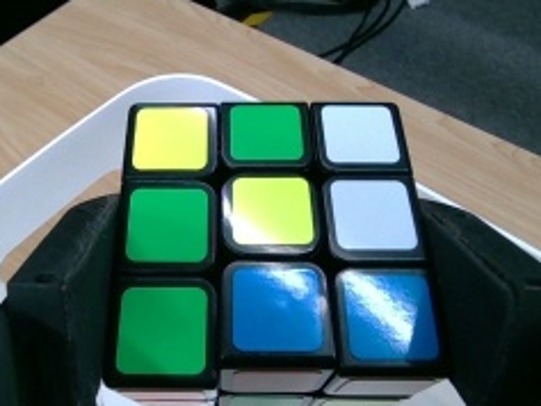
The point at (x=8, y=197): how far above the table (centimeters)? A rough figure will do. approximately 14cm
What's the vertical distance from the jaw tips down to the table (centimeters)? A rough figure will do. approximately 21cm
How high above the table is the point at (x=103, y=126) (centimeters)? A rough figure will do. approximately 14cm
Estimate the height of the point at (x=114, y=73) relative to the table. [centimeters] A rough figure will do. approximately 0cm
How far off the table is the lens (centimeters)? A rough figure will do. approximately 31cm
